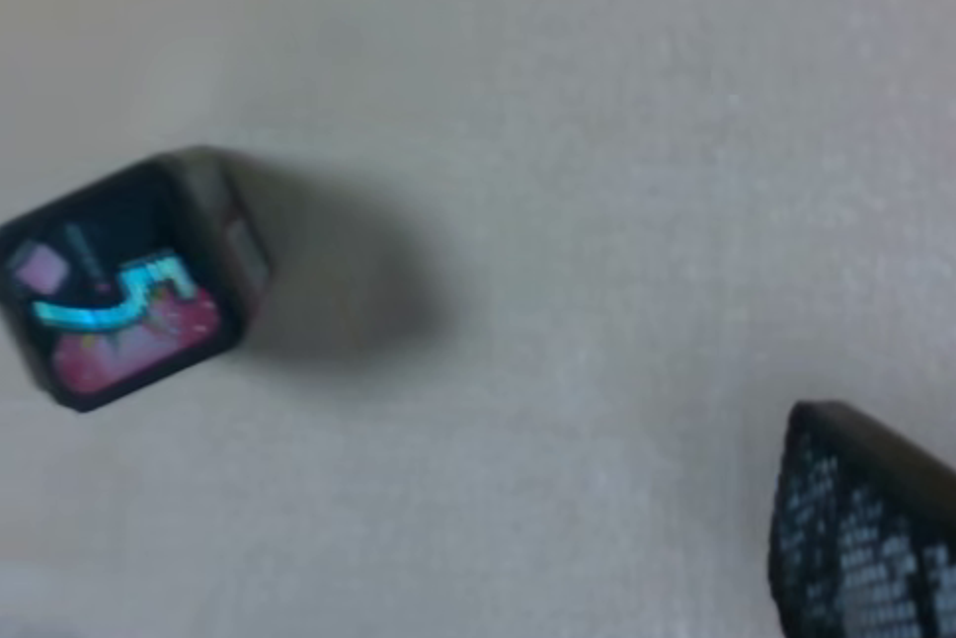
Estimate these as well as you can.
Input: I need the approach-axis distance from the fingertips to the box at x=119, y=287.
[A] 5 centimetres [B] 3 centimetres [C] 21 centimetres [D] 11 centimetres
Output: [D] 11 centimetres
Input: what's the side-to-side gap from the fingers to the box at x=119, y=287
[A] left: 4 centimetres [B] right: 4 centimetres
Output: [A] left: 4 centimetres
